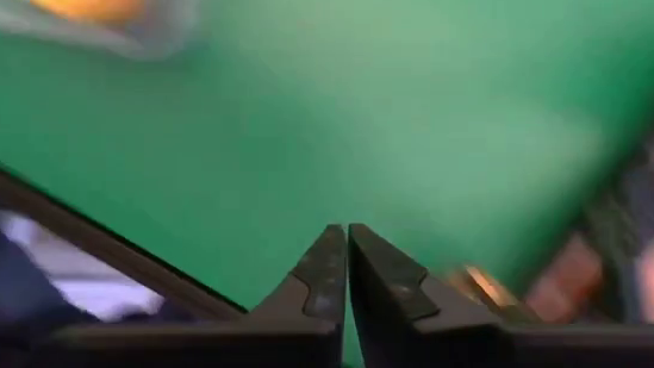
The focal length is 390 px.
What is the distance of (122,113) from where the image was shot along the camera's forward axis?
264 mm

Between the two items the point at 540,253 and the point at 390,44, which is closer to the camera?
the point at 390,44

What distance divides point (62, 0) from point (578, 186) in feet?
1.26

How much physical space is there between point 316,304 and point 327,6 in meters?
0.24

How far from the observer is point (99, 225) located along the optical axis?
281 millimetres

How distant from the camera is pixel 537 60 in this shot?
274 millimetres

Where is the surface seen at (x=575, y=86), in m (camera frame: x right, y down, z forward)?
(0.178, -0.070, 0.279)

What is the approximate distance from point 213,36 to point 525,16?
0.705ft

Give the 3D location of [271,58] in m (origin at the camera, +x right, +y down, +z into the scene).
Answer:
(-0.039, -0.086, 0.262)

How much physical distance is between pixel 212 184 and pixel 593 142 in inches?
11.06

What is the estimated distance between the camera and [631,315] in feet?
0.80

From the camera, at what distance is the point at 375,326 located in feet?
0.27

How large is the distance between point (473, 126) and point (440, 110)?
0.091ft

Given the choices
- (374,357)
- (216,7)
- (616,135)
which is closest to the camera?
(374,357)

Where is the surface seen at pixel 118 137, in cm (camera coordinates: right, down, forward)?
(-14.8, -3.3, 26.7)

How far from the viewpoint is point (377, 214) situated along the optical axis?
293 mm

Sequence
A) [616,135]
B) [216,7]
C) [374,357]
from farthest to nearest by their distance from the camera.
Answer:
[616,135] > [216,7] > [374,357]

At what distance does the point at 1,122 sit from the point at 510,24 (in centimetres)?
36.1

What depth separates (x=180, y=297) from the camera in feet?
0.95

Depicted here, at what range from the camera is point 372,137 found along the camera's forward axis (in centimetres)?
28.1

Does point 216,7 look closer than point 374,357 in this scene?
No

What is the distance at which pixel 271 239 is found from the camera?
0.29 metres
